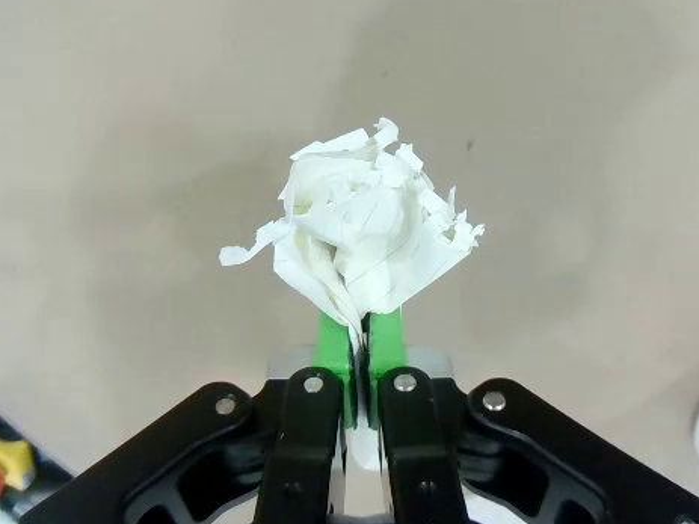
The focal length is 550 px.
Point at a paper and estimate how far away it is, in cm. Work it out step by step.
Location: (364, 236)
Endpoints: (291, 285), (422, 166)
Size in the image = √((422 − 291)² + (285 − 166)²) = 177 px
Physical size ≈ 4.2 cm
Distance from the camera = focal length × physical size / size in the image = 550 × 4.2 / 177 = 13.1 cm
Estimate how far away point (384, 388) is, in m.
0.102
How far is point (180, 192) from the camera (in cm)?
22.3
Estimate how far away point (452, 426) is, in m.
0.099
